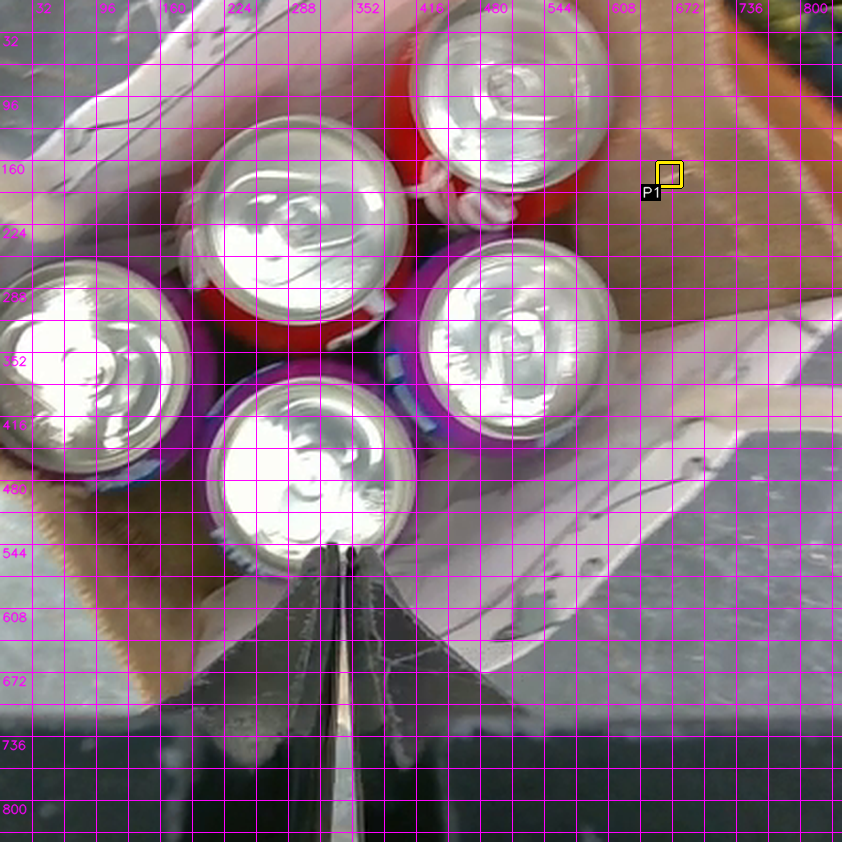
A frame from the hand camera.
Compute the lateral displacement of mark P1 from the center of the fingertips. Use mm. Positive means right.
86
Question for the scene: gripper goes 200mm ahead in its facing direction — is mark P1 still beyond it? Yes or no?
no
